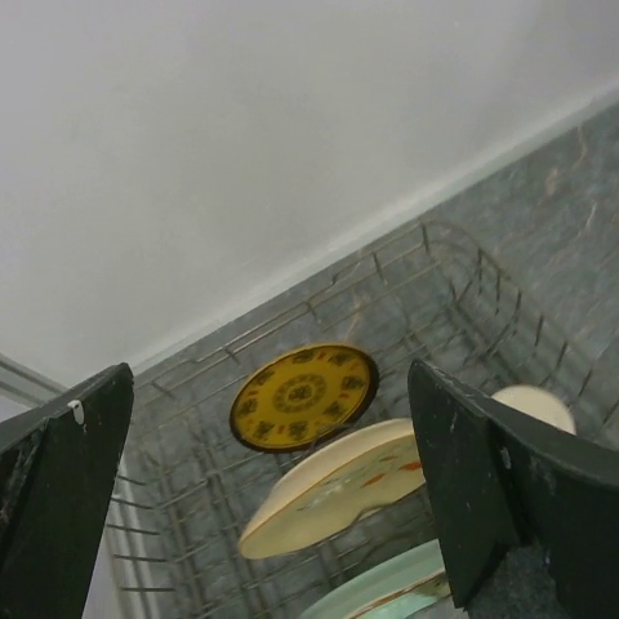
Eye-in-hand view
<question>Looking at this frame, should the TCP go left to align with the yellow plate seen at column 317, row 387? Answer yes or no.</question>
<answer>no</answer>
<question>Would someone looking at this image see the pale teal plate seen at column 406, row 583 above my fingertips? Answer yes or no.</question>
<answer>No.</answer>
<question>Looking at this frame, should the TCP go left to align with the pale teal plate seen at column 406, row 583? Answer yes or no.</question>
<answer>no</answer>
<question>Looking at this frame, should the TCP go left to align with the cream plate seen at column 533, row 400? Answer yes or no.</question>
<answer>no</answer>
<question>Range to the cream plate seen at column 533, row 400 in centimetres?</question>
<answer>It's roughly 35.1cm from the lens.</answer>
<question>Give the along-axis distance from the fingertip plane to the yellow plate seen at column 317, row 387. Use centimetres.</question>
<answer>17.7cm in the pointing direction.</answer>
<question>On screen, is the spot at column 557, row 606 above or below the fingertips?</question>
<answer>In the image, the spot at column 557, row 606 is below the fingertips.</answer>
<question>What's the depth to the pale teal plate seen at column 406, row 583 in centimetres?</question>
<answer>About 28.3cm from the camera.</answer>
